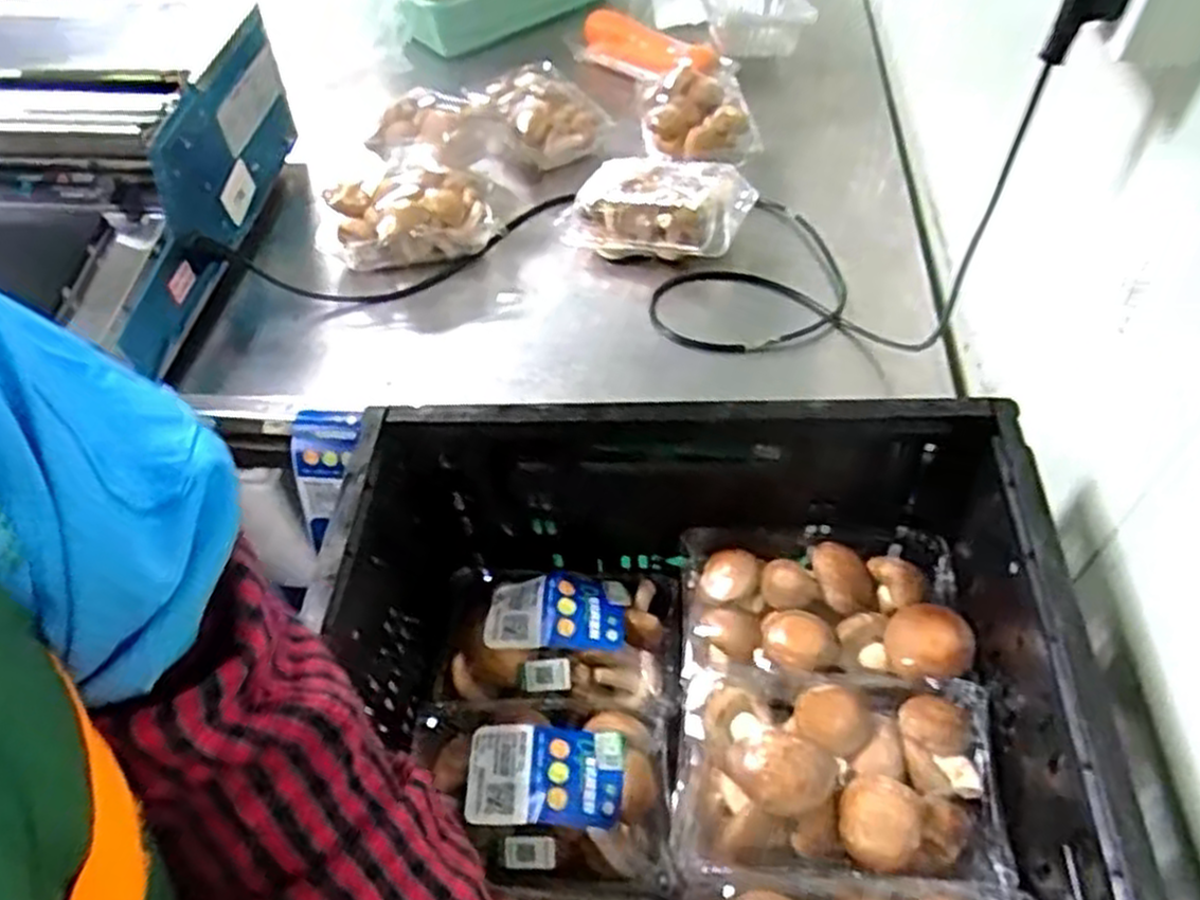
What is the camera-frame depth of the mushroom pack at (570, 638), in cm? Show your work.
Edge pixels: (449, 638), (677, 645)
Real size parallel to the image plane: about 16.2 cm
Apparent size = sqrt((677 - 449)^2 + (645 - 638)^2) = 228 px
Focal length: about 850 px
Distance = focal length * real size / apparent size = 850 * 16.2 / 228 = 60.4 cm
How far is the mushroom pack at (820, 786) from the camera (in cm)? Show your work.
Edge pixels: (671, 799), (999, 799)
Real size parallel to the image plane: about 19.1 cm
Apparent size = 999 - 671 = 328 px
Distance = focal length * real size / apparent size = 850 * 19.1 / 328 = 49.5 cm
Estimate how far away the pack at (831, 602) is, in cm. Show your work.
Edge pixels: (686, 600), (968, 622)
Real size parallel to the image plane: about 18.4 cm
Apparent size = sqrt((968 - 686)^2 + (622 - 600)^2) = 283 px
Distance = focal length * real size / apparent size = 850 * 18.4 / 283 = 55.3 cm
